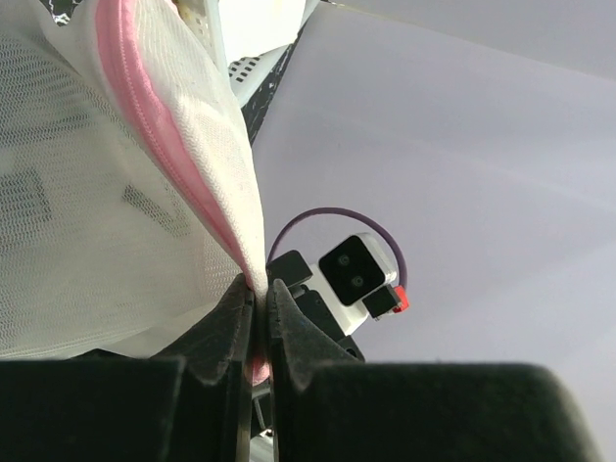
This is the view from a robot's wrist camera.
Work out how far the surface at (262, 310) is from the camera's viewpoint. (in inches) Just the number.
4.8
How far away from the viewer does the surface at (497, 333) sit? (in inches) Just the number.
30.6
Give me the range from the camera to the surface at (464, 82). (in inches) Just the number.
34.3
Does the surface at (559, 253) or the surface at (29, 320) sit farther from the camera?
surface at (559, 253)
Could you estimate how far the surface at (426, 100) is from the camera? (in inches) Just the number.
34.4
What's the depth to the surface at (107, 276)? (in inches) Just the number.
7.1
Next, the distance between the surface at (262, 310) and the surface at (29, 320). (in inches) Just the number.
4.7
